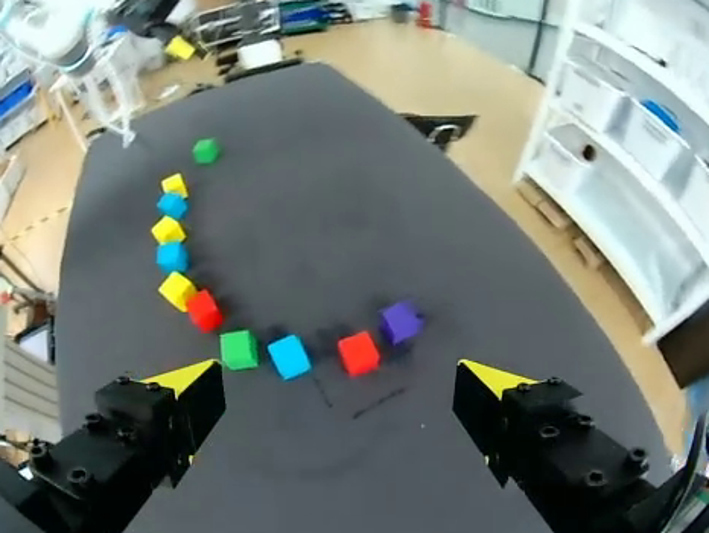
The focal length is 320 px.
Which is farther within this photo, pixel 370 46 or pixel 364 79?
pixel 370 46

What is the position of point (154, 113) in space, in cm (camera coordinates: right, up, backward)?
(-50.7, 38.2, -63.1)

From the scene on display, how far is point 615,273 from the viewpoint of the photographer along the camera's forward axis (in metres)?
1.244

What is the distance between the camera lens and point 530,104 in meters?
2.168

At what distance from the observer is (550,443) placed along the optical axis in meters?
0.056

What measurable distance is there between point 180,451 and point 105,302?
0.401m

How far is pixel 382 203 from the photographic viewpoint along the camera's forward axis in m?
0.436

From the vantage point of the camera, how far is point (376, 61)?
2.516 meters

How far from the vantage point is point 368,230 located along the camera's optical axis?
40.9 cm

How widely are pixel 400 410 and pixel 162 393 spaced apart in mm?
256

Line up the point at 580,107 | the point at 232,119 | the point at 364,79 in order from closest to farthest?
the point at 232,119 < the point at 580,107 < the point at 364,79

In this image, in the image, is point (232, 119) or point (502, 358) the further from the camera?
point (232, 119)

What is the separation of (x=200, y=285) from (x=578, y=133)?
1723 millimetres

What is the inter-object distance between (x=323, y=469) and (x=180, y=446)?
227mm

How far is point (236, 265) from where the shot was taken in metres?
0.380

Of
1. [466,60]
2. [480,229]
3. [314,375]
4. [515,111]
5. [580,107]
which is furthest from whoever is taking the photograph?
[466,60]

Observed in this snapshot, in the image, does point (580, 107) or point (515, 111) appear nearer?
point (580, 107)

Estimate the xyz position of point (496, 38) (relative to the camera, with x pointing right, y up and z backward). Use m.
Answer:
(1.599, 2.512, -2.657)

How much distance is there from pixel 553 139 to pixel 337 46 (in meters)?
2.551

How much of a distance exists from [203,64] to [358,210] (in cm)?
332.8

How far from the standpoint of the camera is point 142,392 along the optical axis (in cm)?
6.9

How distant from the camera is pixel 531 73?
2.579 metres

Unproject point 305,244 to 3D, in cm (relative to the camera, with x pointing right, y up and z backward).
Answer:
(-6.2, 2.7, -39.8)
